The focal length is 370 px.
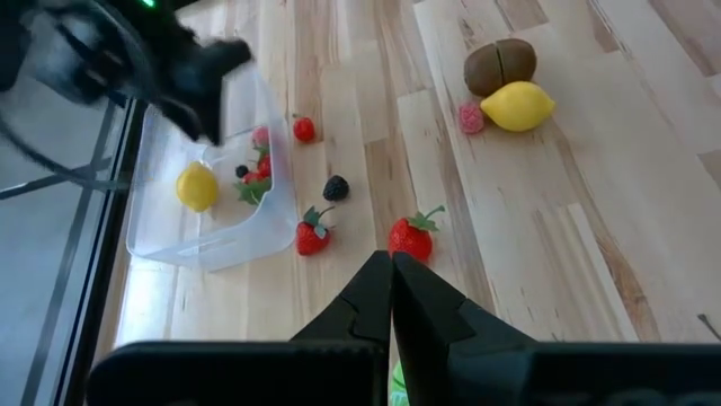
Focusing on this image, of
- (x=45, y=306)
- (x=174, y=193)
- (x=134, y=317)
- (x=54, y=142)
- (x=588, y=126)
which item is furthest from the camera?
(x=54, y=142)

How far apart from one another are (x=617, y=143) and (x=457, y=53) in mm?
183

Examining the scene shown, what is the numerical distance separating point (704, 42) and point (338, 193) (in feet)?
1.149

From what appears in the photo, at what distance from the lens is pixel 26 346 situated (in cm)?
154.8

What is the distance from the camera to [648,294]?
0.252 metres

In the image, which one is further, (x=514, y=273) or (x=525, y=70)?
(x=525, y=70)

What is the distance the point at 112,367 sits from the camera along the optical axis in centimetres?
3.4

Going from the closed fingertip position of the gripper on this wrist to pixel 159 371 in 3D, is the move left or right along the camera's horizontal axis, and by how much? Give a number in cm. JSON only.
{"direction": "left", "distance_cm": 2.9}

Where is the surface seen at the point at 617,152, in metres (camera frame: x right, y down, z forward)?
(0.211, -0.044, 0.299)

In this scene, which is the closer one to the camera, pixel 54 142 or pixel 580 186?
pixel 580 186

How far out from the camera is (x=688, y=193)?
10.69 inches

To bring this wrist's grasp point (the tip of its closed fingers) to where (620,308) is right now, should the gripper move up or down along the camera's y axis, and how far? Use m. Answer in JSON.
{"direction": "down", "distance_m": 0.053}

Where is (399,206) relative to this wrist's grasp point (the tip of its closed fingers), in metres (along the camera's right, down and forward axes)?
(0.023, -0.019, 0.228)

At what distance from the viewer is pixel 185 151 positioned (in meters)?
0.457

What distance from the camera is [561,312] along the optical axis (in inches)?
10.38

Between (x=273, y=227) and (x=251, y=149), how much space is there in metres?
0.130

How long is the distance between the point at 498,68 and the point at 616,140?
117 millimetres

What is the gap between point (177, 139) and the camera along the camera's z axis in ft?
1.544

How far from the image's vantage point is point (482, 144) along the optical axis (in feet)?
1.115

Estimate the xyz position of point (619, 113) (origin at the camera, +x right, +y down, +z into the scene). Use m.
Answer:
(0.221, -0.081, 0.313)

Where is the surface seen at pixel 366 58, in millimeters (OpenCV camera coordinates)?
(4, -176, 433)

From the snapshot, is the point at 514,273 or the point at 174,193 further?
the point at 174,193

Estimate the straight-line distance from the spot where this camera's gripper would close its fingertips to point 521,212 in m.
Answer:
0.229

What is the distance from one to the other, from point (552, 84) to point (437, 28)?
15.0 cm

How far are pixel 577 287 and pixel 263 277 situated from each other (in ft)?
0.876

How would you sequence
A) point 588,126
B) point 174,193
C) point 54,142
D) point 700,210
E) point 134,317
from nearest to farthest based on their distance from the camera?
1. point 700,210
2. point 588,126
3. point 134,317
4. point 174,193
5. point 54,142

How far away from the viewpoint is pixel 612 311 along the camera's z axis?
0.835ft
